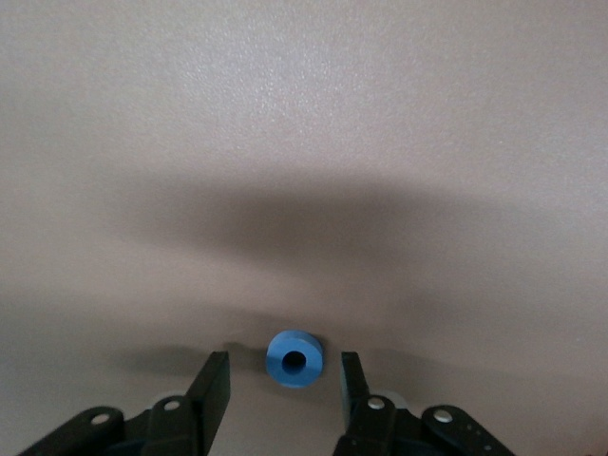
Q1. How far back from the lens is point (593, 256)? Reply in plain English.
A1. Judging by eye, point (593, 256) is 159mm from the camera.

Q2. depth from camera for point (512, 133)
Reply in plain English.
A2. Point (512, 133) appears at a camera distance of 147mm.

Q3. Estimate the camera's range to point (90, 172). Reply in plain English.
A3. The estimated depth of point (90, 172) from the camera is 148mm.

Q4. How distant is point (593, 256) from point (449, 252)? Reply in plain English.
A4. A straight line from point (449, 252) to point (593, 256) would be 64mm long.

